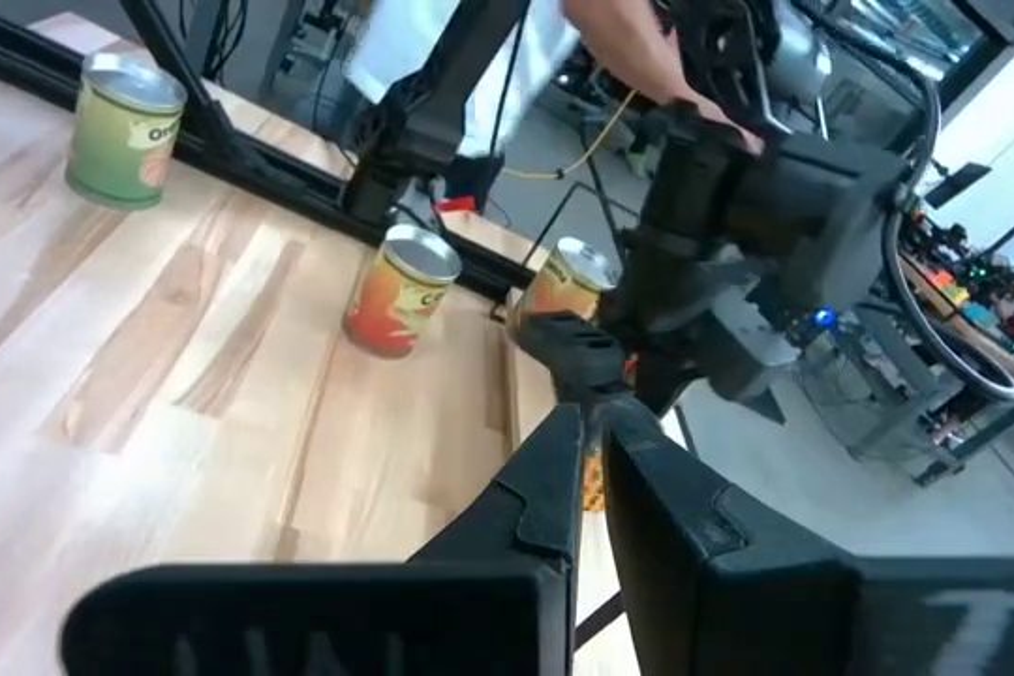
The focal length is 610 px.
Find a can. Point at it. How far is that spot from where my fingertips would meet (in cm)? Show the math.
Where the fingertips would meet: at (604, 439), depth: about 10.9 cm
Can: at (130, 94), depth: about 45.1 cm
Forward = object depth - fingertip depth = 45.1 - 10.9 = 34.2 cm
Right of the fingertips: about -32.0 cm
Down from the fingertips: about -19.7 cm
Distance = sqrt(forward^2 + right^2 + down^2) = sqrt(34.2^2 + (-32.0)^2 + (-19.7)^2) = 50.8 cm
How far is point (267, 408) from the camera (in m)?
0.434
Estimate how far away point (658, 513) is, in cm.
7.1
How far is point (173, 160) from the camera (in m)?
0.578
